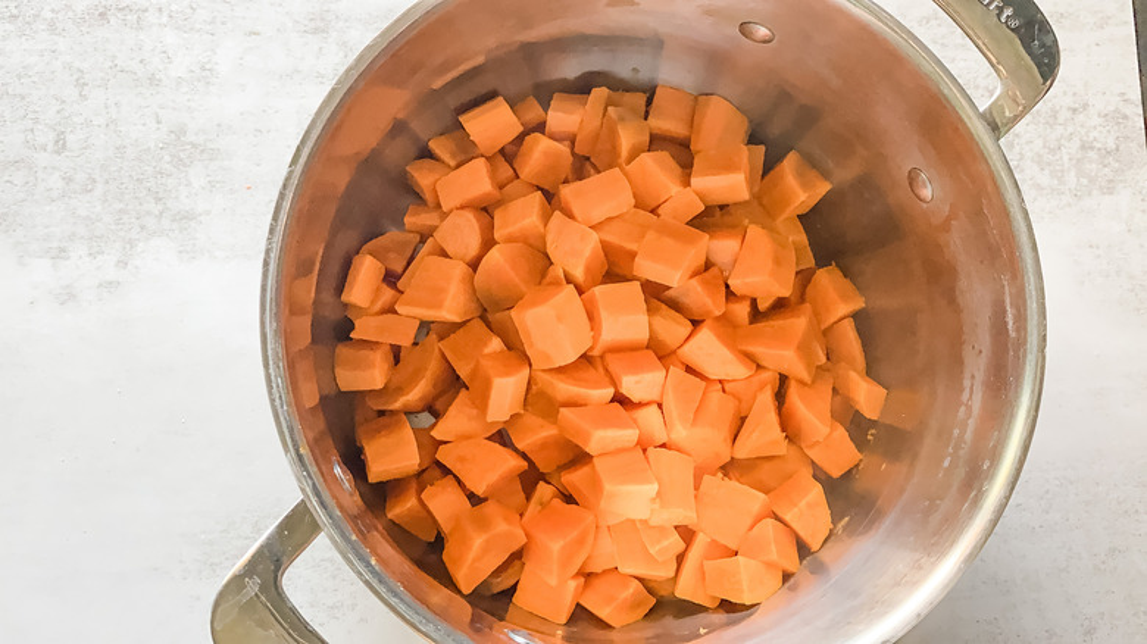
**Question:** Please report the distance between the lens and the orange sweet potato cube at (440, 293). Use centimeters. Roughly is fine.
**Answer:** 33 centimetres.

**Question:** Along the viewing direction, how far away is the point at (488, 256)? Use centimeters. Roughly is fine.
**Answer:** 34 centimetres, roughly.

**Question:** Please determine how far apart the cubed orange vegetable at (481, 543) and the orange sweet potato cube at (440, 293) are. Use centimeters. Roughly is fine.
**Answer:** I'd say 8 centimetres.

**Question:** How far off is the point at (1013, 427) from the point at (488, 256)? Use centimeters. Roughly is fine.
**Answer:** Looks like 16 centimetres.

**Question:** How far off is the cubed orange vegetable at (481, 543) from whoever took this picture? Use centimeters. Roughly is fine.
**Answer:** 32 centimetres or so.

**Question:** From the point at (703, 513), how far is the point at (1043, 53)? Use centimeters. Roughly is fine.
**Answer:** Roughly 16 centimetres in a straight line.

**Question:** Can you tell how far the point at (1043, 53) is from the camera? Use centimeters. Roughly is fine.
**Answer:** The depth is 30 centimetres.

